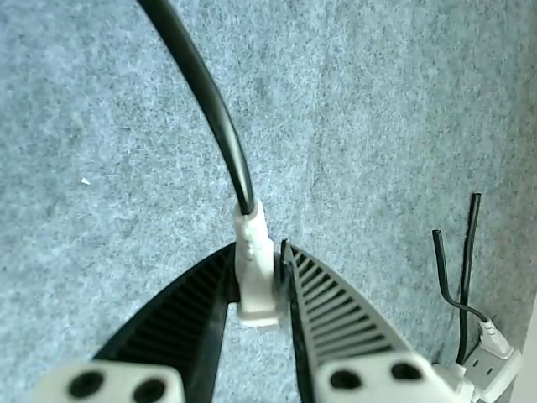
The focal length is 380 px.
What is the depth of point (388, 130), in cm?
21.6
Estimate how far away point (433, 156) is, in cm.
24.2
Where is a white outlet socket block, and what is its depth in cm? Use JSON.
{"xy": [491, 373], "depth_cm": 30.4}
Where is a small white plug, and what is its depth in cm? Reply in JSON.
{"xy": [254, 248], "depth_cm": 11.3}
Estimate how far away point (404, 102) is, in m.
0.22
